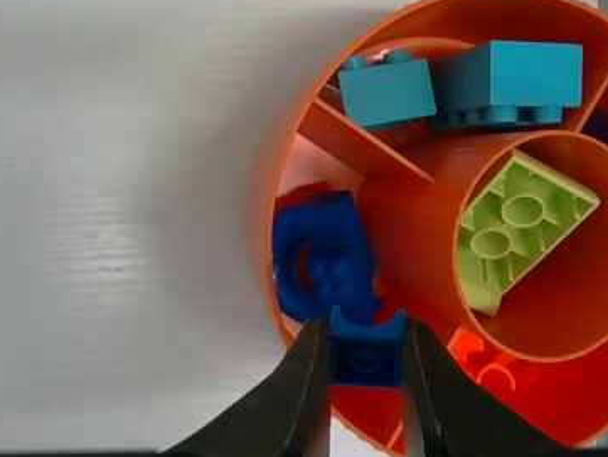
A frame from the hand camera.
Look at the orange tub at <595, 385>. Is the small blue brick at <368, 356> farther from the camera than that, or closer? Closer
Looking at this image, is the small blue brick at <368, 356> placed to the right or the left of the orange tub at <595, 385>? Left
